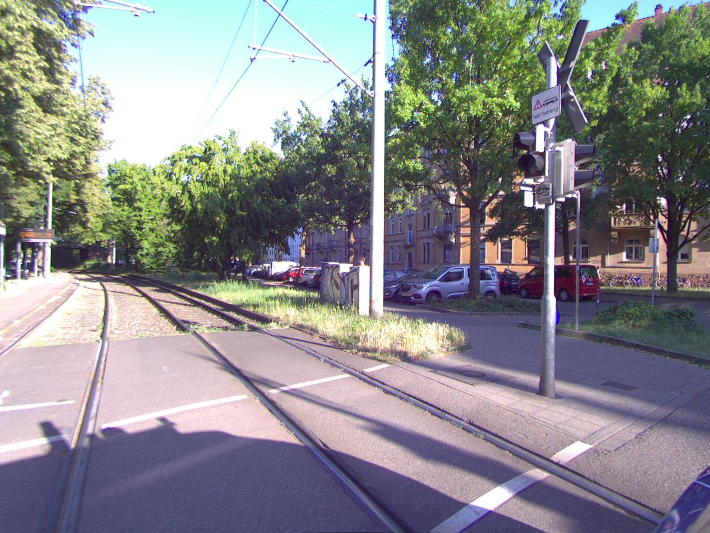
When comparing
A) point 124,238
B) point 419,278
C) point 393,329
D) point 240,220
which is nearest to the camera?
point 393,329

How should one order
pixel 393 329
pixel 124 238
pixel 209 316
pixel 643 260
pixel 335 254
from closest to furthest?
pixel 393 329
pixel 209 316
pixel 643 260
pixel 124 238
pixel 335 254

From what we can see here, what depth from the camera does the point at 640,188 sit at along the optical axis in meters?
22.2

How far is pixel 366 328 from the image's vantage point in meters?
8.47

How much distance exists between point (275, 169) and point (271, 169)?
223 centimetres

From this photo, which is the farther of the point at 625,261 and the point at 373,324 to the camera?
the point at 625,261

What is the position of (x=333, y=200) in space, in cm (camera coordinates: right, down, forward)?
(-130, -390, 2691)

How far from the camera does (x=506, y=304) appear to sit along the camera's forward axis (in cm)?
1574

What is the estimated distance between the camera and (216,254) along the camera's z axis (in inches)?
1068

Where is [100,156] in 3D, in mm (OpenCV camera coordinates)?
(-22810, -9532, 39411)

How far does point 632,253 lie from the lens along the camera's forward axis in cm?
3598

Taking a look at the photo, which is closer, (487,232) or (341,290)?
(341,290)

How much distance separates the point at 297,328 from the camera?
9.93 m

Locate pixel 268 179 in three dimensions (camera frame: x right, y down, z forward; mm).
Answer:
(-5553, -5325, 28043)

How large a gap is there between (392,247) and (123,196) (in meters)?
32.5

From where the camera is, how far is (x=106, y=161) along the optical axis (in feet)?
155

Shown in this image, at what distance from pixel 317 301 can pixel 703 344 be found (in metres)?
9.09

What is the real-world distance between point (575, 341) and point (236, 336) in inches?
267

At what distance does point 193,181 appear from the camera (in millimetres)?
26730

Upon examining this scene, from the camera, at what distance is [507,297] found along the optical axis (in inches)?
657

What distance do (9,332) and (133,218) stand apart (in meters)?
44.0

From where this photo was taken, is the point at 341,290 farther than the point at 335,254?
No

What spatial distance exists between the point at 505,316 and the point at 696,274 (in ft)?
93.1
